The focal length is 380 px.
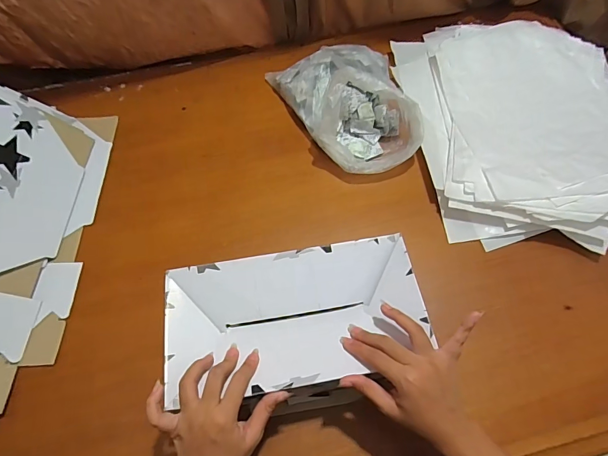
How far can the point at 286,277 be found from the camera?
0.439 metres

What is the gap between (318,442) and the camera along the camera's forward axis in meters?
0.435

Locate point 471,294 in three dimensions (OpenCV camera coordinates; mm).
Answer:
(230, 92, 522)

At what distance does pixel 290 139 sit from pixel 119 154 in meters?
0.285

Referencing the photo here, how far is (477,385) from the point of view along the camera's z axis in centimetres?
46.0

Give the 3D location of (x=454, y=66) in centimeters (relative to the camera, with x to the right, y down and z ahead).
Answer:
(26.0, -27.9, 65.6)

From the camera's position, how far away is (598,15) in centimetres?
76.5

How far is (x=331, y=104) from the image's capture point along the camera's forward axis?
55.9 cm

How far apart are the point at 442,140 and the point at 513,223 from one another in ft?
0.557

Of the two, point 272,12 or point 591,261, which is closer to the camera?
point 591,261

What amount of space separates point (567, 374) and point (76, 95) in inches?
34.67

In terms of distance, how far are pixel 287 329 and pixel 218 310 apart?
81 millimetres

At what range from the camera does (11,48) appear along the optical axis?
0.656 m

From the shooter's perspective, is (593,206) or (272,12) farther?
(272,12)

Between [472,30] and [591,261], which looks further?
[472,30]

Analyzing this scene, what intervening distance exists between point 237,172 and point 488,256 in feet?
1.316

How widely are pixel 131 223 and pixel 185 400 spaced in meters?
0.319

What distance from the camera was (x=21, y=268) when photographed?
0.516 metres

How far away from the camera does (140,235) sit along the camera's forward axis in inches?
22.52

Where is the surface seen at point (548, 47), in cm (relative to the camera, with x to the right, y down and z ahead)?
(43.0, -31.8, 66.9)

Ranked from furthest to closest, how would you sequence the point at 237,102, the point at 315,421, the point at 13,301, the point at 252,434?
the point at 237,102 > the point at 13,301 > the point at 315,421 > the point at 252,434

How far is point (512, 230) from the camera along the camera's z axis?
54.0 cm

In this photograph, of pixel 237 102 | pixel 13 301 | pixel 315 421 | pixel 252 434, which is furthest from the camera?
pixel 237 102
